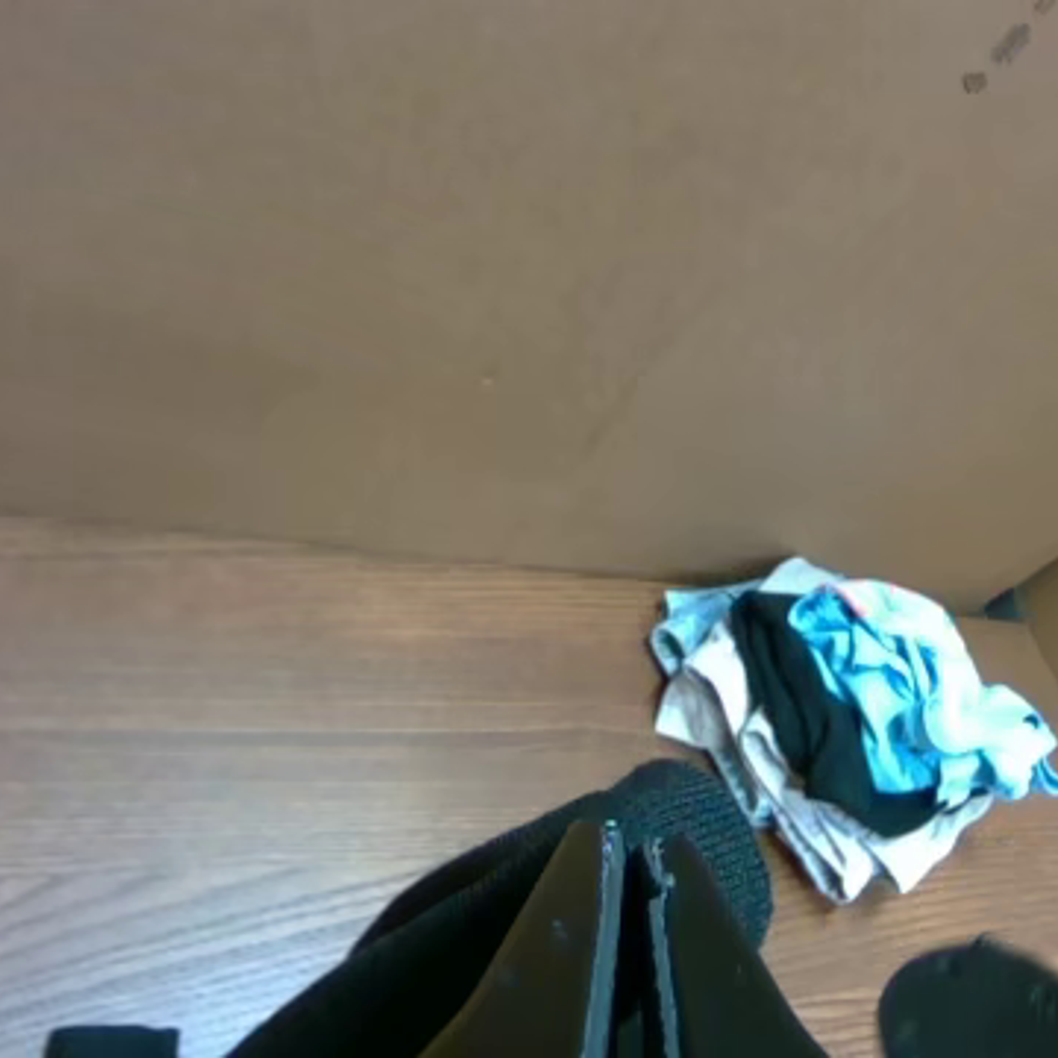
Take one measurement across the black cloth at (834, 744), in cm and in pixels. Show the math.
True size ≈ 21.9 cm
Endpoints: (735, 605), (897, 832)
Apparent size = √((897 − 735)² + (832 − 605)²) = 279 px
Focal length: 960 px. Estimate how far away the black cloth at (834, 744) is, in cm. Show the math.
Distance from the camera = focal length × true size / apparent size = 960 × 21.9 / 279 = 75.4 cm
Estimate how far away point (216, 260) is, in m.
0.507
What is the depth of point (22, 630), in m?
0.605
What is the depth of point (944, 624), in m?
0.800
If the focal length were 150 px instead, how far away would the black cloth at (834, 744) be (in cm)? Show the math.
Distance from the camera = focal length × true size / apparent size = 150 × 21.9 / 279 = 11.8 cm
